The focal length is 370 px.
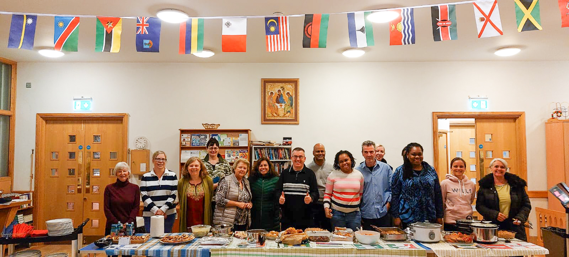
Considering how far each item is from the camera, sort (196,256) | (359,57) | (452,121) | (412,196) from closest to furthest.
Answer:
(196,256), (412,196), (359,57), (452,121)

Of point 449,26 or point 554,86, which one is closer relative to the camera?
point 449,26

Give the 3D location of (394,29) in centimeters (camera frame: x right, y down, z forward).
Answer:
(109, -98, 362)

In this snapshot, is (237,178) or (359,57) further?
(359,57)

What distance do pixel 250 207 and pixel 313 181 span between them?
0.75m

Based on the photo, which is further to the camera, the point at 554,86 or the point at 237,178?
the point at 554,86

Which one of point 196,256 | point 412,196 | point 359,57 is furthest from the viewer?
point 359,57

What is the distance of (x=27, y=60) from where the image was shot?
6.23 m

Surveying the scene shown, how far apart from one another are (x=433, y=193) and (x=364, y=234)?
946 millimetres

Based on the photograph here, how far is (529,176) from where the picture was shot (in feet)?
20.3

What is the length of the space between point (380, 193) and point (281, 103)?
2.73 m

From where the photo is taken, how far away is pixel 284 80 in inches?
249

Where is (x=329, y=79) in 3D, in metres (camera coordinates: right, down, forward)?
(0.78, -0.85, 6.37)

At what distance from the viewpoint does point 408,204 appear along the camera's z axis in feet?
12.3

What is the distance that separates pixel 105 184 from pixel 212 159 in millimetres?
2558

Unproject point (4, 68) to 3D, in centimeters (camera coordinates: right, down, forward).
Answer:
(-470, -100, 614)

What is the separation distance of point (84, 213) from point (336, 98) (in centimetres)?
477

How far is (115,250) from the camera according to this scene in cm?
314

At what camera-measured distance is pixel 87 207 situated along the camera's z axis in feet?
20.6

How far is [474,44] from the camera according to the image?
5.30m

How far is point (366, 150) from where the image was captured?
422cm

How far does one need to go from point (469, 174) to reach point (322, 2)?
18.4 ft

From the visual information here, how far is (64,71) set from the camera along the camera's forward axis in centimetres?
634
